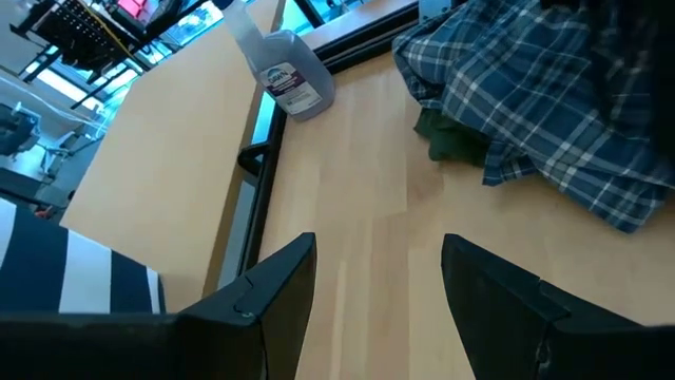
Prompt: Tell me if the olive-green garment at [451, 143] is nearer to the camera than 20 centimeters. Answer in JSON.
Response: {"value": false}

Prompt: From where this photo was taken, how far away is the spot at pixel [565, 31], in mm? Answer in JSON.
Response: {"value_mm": 305}

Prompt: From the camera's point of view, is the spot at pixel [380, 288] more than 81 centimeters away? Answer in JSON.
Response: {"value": false}

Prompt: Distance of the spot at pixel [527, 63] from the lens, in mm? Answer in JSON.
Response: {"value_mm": 311}

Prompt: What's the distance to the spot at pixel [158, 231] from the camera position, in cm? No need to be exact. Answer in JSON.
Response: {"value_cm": 66}

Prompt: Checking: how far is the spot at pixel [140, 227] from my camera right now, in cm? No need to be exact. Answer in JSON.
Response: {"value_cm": 71}

